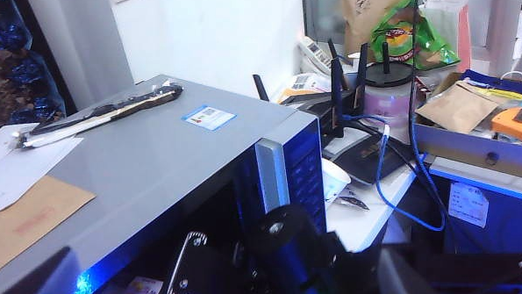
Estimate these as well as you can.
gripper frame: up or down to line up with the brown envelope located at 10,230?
The gripper should go down.
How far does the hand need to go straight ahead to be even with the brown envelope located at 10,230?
0.194 m ahead.
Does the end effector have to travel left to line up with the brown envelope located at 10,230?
Yes
